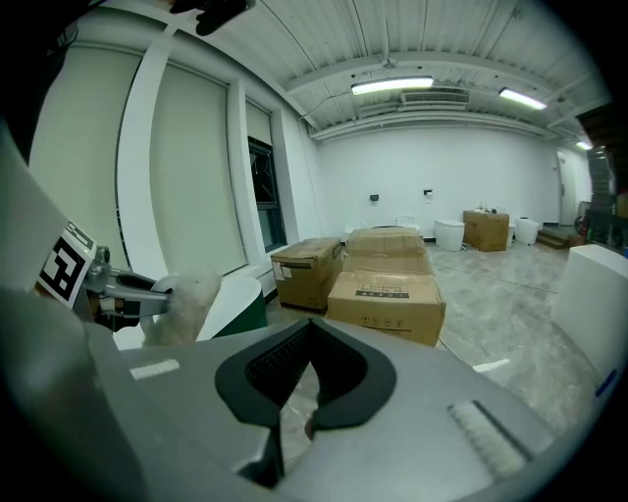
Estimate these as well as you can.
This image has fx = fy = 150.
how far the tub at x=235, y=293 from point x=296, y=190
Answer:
1709 mm
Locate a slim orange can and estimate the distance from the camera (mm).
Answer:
no slim orange can in view
